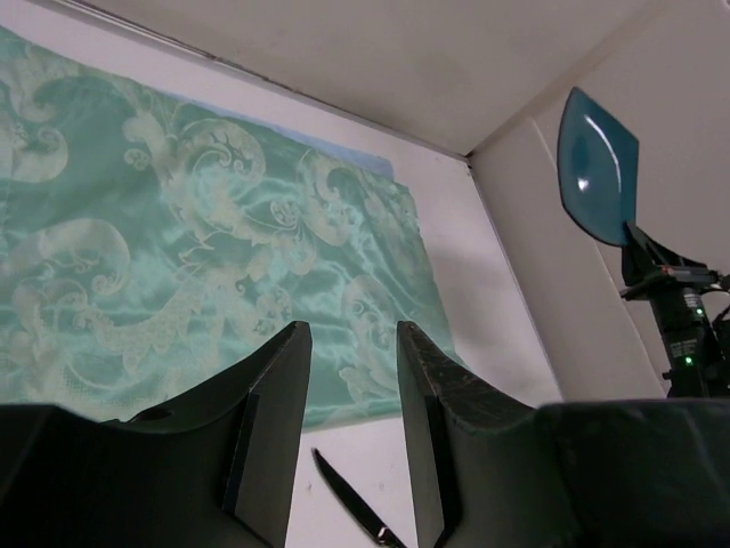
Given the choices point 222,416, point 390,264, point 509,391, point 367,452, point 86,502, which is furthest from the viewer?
point 509,391

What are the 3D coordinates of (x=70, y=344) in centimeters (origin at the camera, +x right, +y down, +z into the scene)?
(-22.4, 4.8, 33.2)

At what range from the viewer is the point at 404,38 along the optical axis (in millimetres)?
664

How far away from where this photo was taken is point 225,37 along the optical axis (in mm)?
582

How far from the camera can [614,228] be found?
1.883 feet

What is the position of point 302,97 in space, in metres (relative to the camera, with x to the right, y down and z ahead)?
(-0.101, -0.282, 0.687)

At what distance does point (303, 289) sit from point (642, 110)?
67.5 centimetres

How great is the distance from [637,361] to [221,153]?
28.93 inches

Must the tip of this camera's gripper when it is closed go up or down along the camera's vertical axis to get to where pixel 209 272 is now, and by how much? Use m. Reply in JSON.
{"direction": "up", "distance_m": 0.024}

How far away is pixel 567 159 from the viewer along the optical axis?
53.1cm

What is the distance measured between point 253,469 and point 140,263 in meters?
0.363

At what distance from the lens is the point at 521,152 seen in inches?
36.57

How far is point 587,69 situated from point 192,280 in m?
0.809

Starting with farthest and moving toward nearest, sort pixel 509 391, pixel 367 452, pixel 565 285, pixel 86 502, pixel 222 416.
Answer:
1. pixel 565 285
2. pixel 509 391
3. pixel 367 452
4. pixel 222 416
5. pixel 86 502

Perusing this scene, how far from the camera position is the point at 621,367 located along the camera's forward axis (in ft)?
2.552

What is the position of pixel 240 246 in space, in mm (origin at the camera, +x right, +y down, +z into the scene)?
(-135, -36, 472)

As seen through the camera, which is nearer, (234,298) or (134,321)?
(134,321)

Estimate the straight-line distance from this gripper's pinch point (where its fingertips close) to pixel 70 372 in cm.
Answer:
28.1

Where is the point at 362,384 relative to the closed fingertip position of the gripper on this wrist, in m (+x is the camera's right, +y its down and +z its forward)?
(-0.001, 0.099, 0.346)

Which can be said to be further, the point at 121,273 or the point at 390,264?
the point at 390,264

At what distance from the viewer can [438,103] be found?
0.824 metres

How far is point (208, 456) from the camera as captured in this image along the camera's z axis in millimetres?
57

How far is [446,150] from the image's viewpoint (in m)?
0.967

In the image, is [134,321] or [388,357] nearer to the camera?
[134,321]

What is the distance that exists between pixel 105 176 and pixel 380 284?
0.335 metres

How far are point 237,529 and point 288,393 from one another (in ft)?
0.125

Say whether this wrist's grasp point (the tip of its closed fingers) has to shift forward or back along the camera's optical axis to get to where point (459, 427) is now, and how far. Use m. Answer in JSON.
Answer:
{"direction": "back", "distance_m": 0.088}
